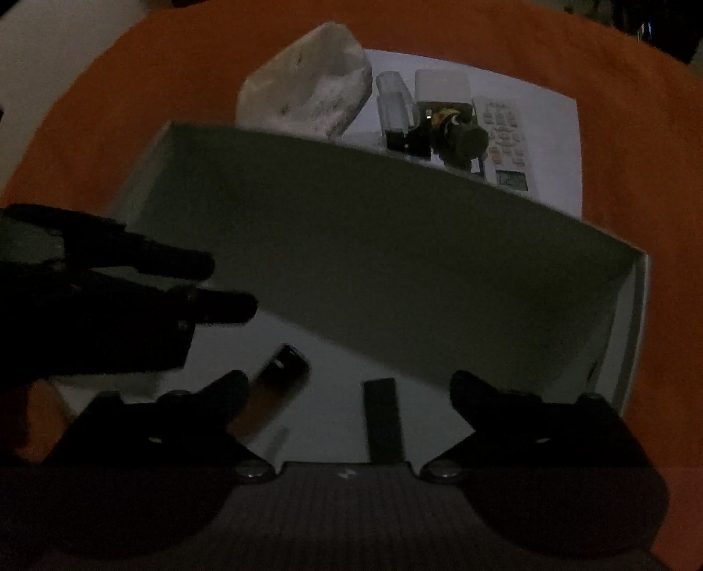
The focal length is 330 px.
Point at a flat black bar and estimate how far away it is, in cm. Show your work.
Pixel: (383, 417)
Endpoints: (365, 425), (400, 420)
Size in pixels = √((400 - 365)² + (425 - 420)²) = 35 px
Real size ≈ 2.7 cm
Distance from the camera = focal length · real size / size in pixels = 330 · 2.7 / 35 = 25.5 cm
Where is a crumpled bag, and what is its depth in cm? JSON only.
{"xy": [308, 97], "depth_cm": 29.2}
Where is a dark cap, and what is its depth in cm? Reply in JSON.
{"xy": [275, 391], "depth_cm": 25.7}
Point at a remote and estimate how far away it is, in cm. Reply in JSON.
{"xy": [505, 136], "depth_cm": 27.0}
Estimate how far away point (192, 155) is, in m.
0.254
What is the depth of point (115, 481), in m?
0.045
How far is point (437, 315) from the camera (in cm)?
25.6
